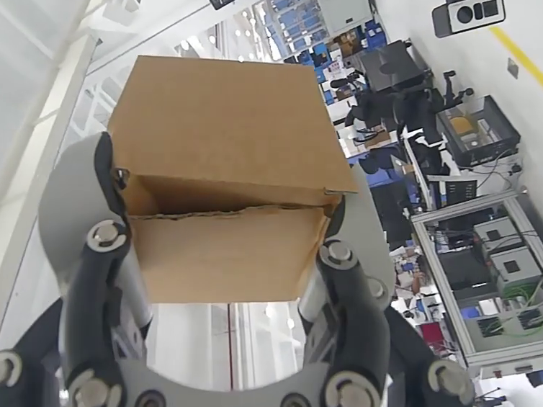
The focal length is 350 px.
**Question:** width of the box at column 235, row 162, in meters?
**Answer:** 0.070 m

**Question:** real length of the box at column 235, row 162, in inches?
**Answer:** 4.2 in

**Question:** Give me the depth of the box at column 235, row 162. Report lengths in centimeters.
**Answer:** 10.9 cm

